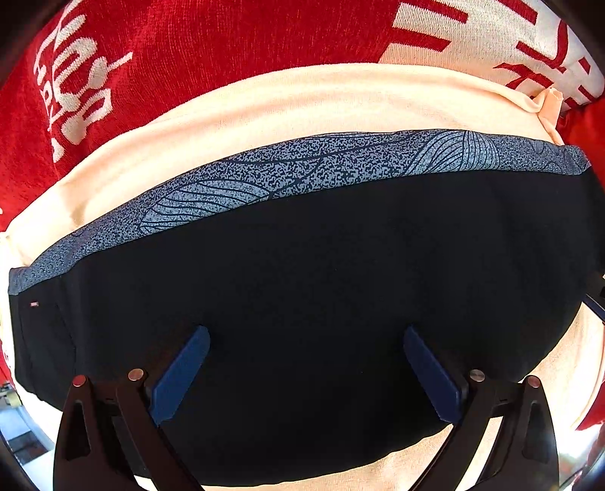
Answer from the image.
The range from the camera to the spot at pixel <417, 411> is 11 cm.
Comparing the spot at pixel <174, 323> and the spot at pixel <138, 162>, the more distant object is the spot at pixel <138, 162>.
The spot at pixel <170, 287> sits 13 cm from the camera.
